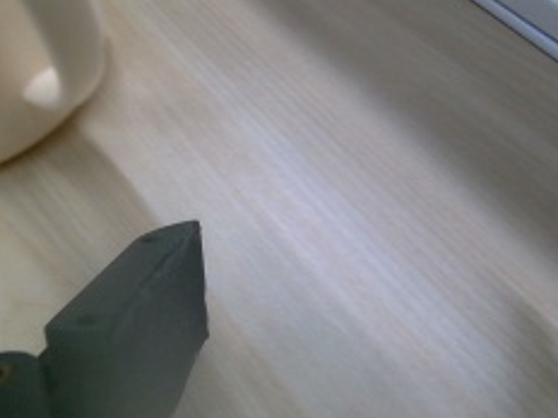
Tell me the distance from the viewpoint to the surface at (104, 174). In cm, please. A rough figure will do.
14cm.

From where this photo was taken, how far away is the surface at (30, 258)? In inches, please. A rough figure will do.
5in.

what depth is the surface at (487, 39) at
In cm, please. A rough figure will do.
15cm.

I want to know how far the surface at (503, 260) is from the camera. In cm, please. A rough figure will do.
12cm.

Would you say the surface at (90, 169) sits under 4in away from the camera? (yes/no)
No.

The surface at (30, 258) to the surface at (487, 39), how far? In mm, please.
140mm.

